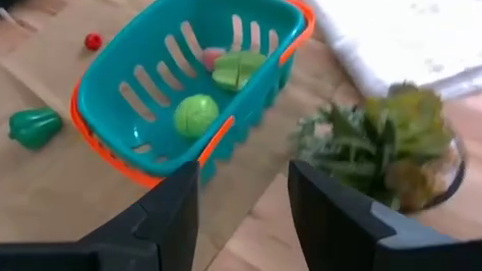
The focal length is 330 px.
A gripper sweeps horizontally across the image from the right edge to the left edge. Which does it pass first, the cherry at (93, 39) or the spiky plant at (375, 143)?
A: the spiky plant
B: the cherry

A

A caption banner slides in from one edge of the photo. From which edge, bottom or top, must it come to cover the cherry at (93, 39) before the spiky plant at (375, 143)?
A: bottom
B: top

B

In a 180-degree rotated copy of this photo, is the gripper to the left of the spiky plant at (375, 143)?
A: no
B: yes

A

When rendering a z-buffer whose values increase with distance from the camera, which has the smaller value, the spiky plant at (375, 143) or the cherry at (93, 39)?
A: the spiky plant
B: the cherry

A

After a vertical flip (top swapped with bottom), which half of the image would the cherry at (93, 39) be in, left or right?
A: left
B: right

A

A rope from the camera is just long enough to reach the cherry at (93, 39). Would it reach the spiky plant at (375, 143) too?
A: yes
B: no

A

